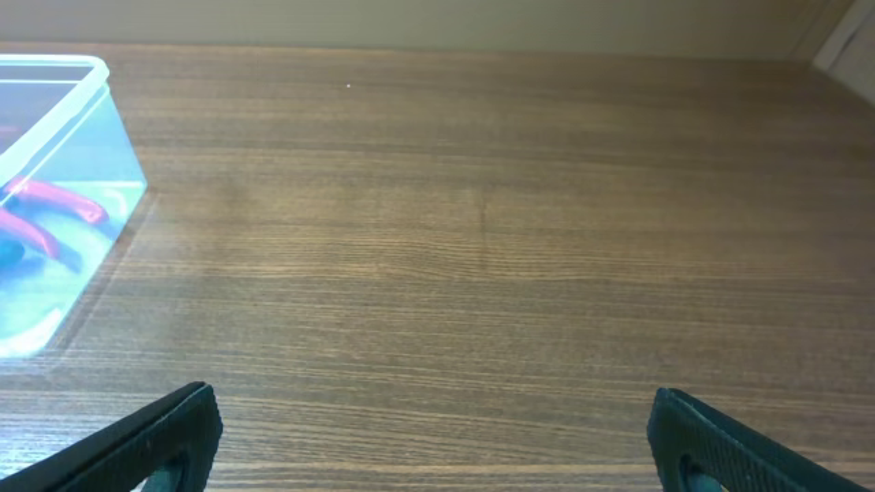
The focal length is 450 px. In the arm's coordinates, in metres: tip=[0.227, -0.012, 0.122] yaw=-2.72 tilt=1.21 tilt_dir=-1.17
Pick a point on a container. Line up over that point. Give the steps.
Container: pixel (71, 175)
Going straight down, the gripper lands: below the image
Gap right in the image ≈ -0.230 m
Gap up in the image ≈ 0.185 m
Image right, in the arm's axes = (cos(yaw), sin(yaw)) = (cos(-2.72), sin(-2.72)) = (-0.912, -0.409)
Image up, in the arm's axes = (-sin(yaw), cos(yaw)) = (0.409, -0.912)
Move = gap right · image right + gap up · image up = -0.230 · (-0.912, -0.409) + 0.185 · (0.409, -0.912) = (0.285, -0.075) m
Target = tip + move = (0.227, -0.012) + (0.285, -0.075) = (0.512, -0.087) m
Distance to move = √(0.285² + (-0.075)²) = 0.295 m
Lined up before the move (within 0.02 m)? 0.295 ≥ 0.02, so no
